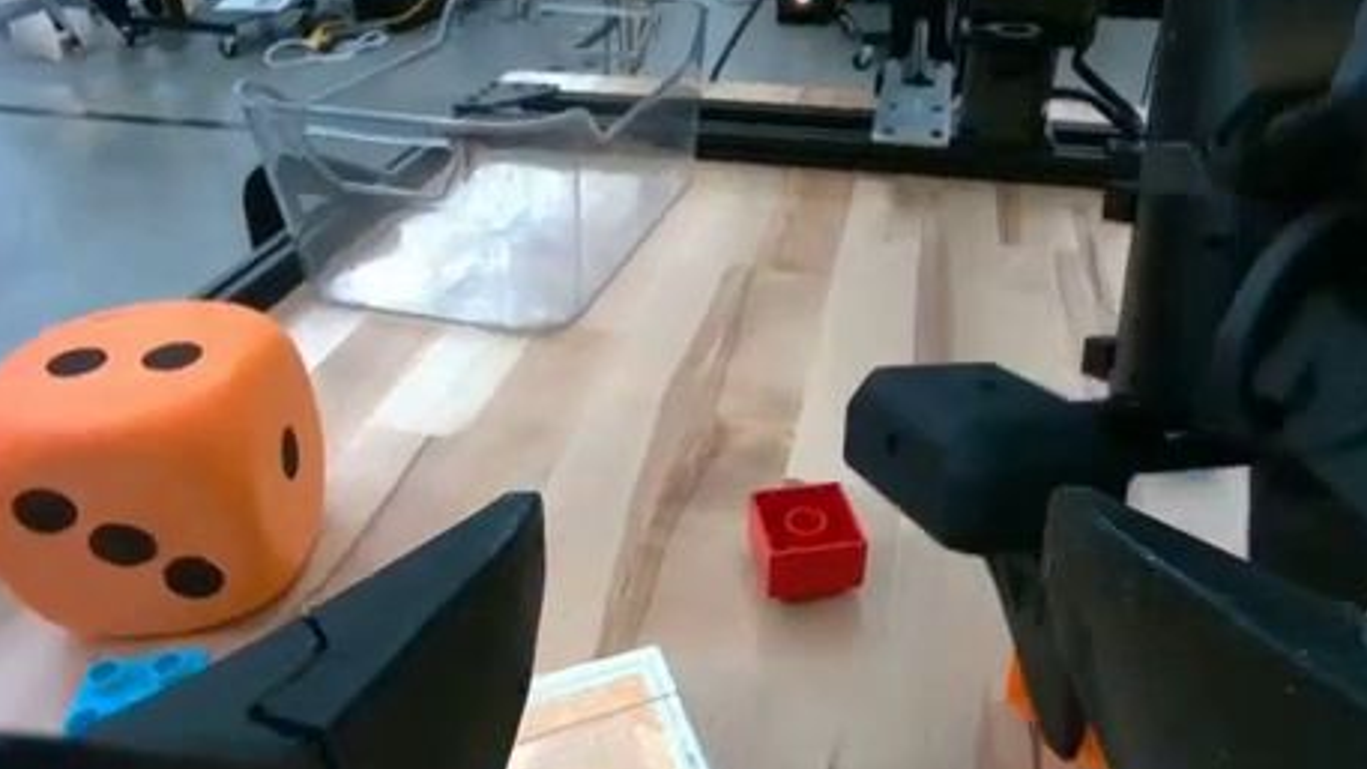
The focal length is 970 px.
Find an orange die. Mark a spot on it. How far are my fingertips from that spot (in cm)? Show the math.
Where the fingertips would meet: pixel (808, 528), depth: about 11.0 cm
Orange die: pixel (142, 459), depth: about 26.9 cm
Ahead = object depth - fingertip depth = 26.9 - 11.0 = 15.9 cm
Right of the fingertips: about -17.1 cm
Down from the fingertips: about 0.9 cm
Distance = sqrt(ahead^2 + right^2 + down^2) = sqrt(15.9^2 + (-17.1)^2 + 0.9^2) = 23.4 cm
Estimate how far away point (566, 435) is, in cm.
39.2
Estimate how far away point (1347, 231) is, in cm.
17.5
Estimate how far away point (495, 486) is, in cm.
36.5
